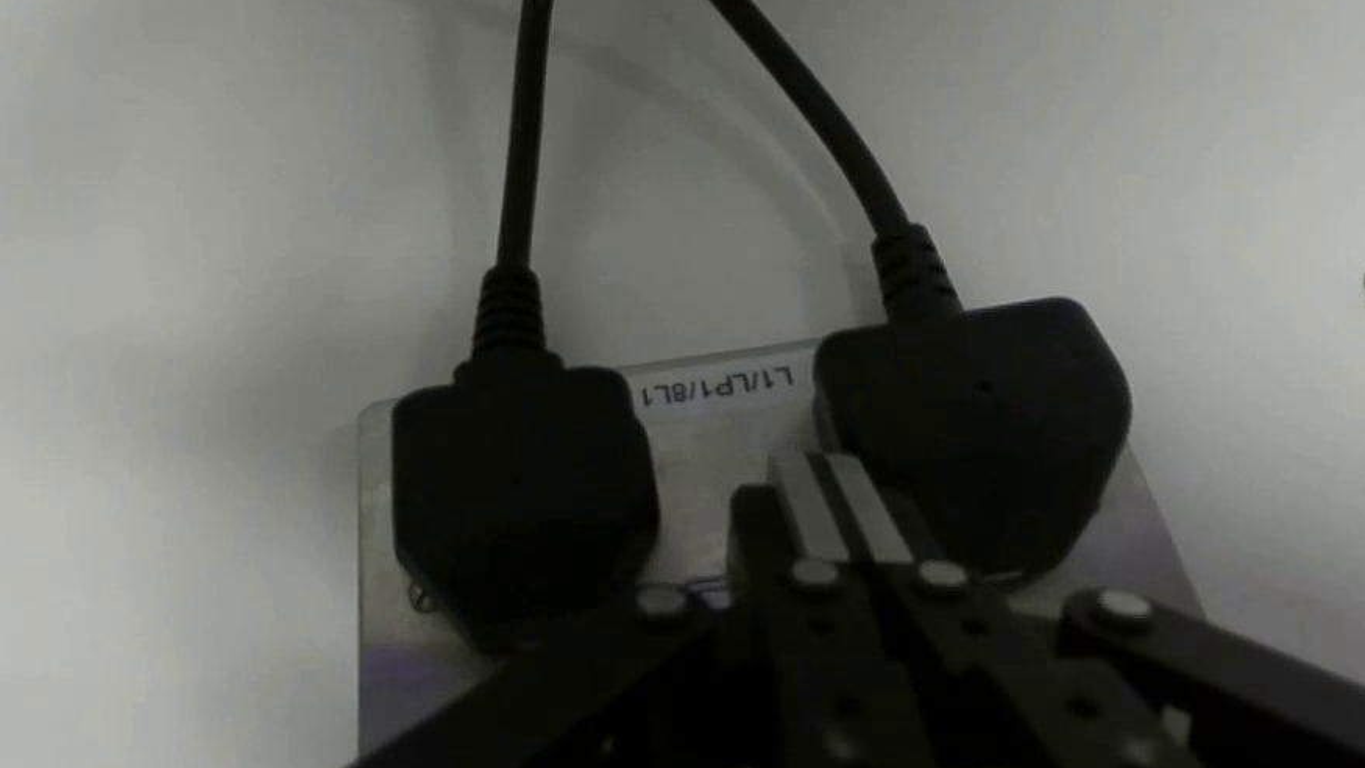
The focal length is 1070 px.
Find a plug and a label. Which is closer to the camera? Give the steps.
Plug: at (521, 445), depth ~ 18.5 cm
Label: at (737, 383), depth ~ 21.6 cm
Compare the depths: 18.5 < 21.6
Answer: plug
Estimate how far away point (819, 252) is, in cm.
23.2
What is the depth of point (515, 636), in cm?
18.3
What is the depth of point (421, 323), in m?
0.23
